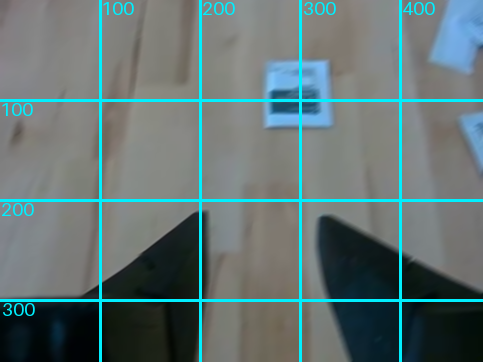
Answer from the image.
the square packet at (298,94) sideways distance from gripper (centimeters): 3.7 to the right
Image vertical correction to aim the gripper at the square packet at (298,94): up
